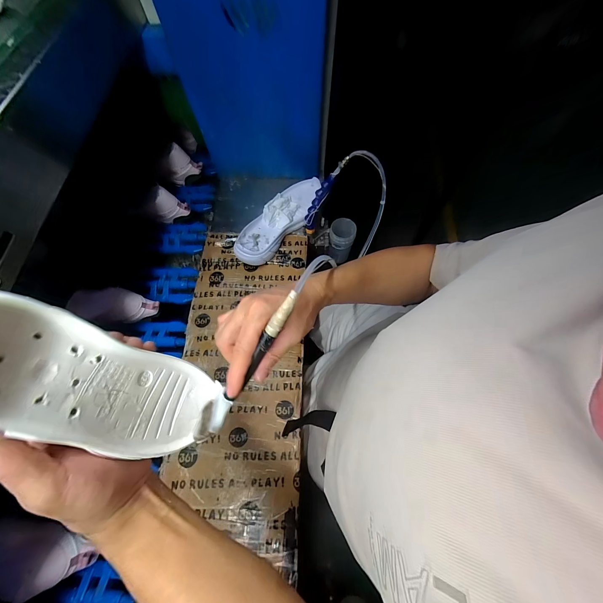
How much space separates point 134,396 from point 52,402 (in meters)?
0.06

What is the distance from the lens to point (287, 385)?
0.51m

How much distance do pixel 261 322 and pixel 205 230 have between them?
0.54 meters

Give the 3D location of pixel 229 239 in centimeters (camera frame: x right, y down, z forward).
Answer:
(-17.7, -15.3, 64.2)

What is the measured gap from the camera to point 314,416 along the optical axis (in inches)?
14.46

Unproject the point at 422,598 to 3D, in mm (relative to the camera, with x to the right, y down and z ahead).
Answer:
(60, 147, 129)

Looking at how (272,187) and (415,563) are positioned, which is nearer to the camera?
(415,563)

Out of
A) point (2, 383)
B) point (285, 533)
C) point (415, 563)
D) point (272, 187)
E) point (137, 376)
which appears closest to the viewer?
point (415, 563)

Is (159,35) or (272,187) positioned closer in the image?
(159,35)

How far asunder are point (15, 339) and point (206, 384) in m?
0.16

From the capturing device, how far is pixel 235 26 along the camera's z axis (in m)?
0.46

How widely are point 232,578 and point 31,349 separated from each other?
24.6 centimetres

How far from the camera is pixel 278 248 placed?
621 mm

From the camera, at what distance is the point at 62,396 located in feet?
0.61

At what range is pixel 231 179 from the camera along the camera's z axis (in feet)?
2.38

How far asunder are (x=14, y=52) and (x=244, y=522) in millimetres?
682

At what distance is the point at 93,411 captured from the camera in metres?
0.20

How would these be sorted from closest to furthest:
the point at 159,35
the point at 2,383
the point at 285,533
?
the point at 2,383 < the point at 285,533 < the point at 159,35

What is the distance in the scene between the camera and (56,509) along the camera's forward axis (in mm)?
177

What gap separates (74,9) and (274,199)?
48.7 cm

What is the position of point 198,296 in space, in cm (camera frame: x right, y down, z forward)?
(-23.1, -1.1, 58.9)

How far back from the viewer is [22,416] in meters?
0.16

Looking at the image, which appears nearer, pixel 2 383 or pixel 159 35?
pixel 2 383
